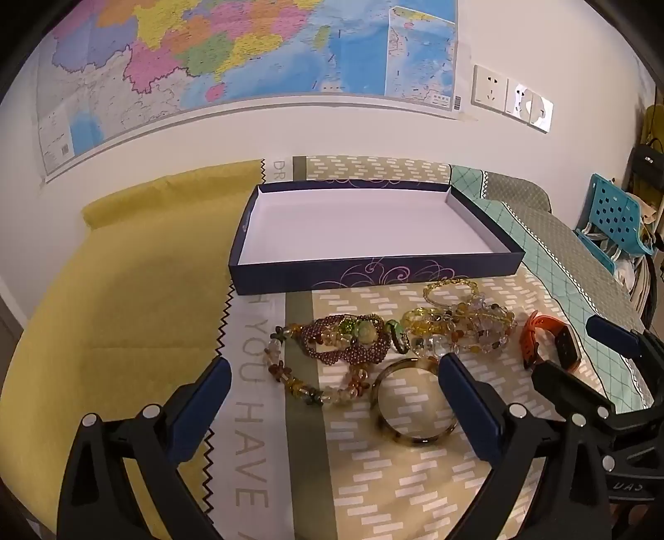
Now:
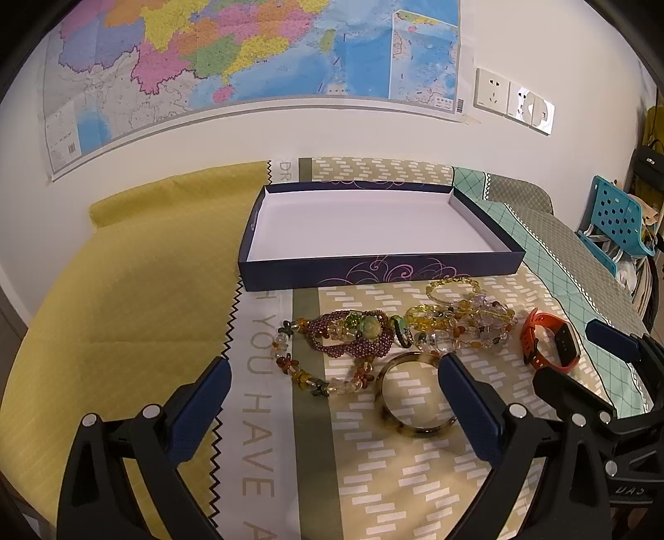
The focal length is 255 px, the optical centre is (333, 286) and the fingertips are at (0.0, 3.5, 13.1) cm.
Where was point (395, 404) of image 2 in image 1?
[392, 412]
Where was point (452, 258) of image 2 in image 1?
[450, 259]
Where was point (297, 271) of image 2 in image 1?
[289, 275]
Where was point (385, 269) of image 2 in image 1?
[381, 271]
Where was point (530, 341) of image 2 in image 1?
[530, 345]
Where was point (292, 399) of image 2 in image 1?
[285, 408]
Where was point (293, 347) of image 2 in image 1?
[286, 354]
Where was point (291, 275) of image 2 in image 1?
[284, 278]
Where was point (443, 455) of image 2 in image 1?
[440, 464]
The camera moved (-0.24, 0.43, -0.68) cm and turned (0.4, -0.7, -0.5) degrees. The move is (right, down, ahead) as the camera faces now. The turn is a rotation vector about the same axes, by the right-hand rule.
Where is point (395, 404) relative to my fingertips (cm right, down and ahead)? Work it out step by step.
Match in image 1: (392, 412)
Lens distortion: too large to triangulate
Estimated depth ≈ 14.9 cm
Right of the camera ≈ 4.1 cm
Down from the camera ≈ 7.6 cm
From the fingertips = (right, down, depth) - fingertips = (4.1, 7.6, 14.9) - (0.0, 3.5, 13.1) = (4.1, 4.1, 1.8) cm
Would the fingertips close on that exact spot? no
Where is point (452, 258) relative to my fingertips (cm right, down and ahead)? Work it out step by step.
Match in image 1: (450, 259)
Lens distortion: small
Without the rotation = (450, 259) rotated by (-0.4, 0.7, 0.5) degrees = (454, 262)
Disparity in y = 262 - 258 = 4 px, too small to triangulate
Estimated depth ≈ 21.6 cm
Right of the camera ≈ 11.1 cm
Down from the camera ≈ -2.7 cm
From the fingertips = (right, down, depth) - fingertips = (11.1, -2.7, 21.6) - (0.0, 3.5, 13.1) = (11.1, -6.2, 8.5) cm
Would the fingertips close on that exact spot? no
